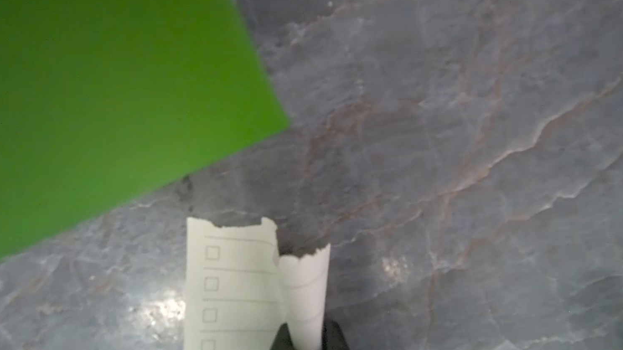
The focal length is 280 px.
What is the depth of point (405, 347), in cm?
9.8
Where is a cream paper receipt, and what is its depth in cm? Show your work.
Pixel: (252, 290)
Edges: (184, 327), (321, 331)
Apparent size = √((321 − 184)² + (331 − 327)²) = 137 px
Actual size ≈ 4.6 cm
Distance = focal length × actual size / apparent size = 280 × 4.6 / 137 = 9.4 cm
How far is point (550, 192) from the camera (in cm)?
8.9
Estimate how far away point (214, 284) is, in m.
0.09
